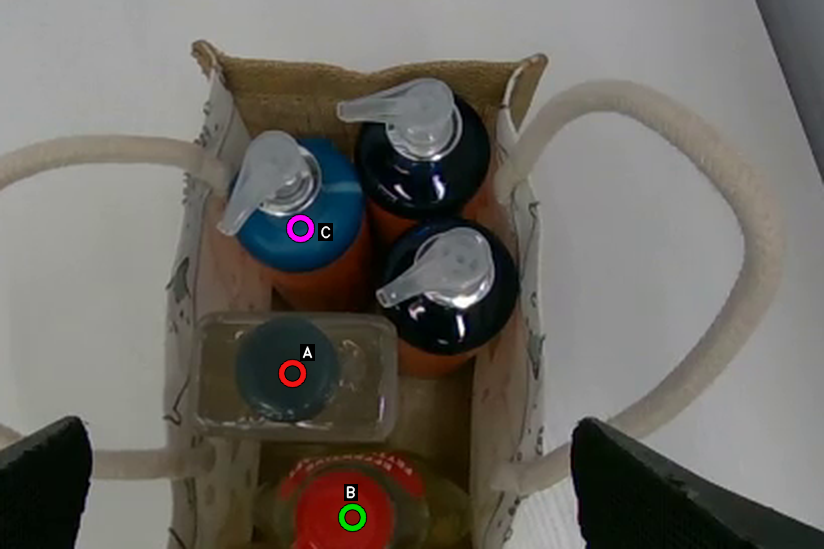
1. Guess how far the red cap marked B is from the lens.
About 0.232 m.
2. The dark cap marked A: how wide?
About 0.035 m.
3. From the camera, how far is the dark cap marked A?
About 0.263 m.
